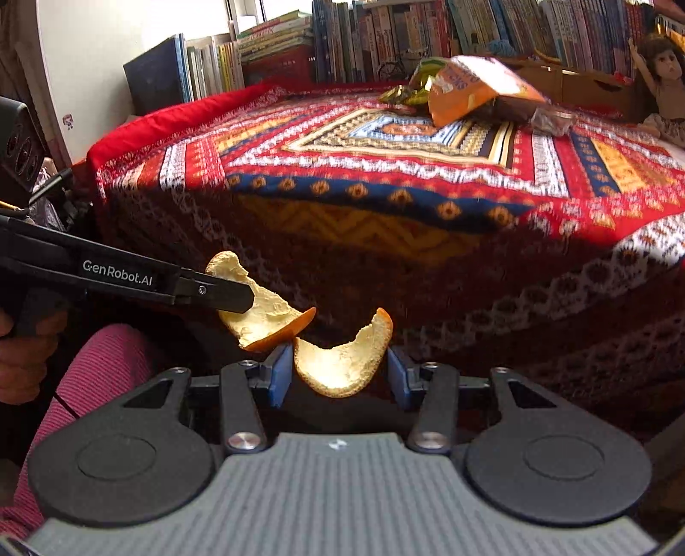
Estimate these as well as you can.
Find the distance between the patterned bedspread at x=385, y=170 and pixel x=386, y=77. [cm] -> Approx. 60.4 cm.
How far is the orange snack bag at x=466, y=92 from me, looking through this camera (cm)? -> Approx. 30.9 cm.
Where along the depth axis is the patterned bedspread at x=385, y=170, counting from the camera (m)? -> Approx. 0.228 m.
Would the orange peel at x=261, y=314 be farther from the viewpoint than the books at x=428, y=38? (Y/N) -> N.
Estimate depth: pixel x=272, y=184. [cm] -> Approx. 24.9 cm.
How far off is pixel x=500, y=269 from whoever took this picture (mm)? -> Approx. 180 mm.
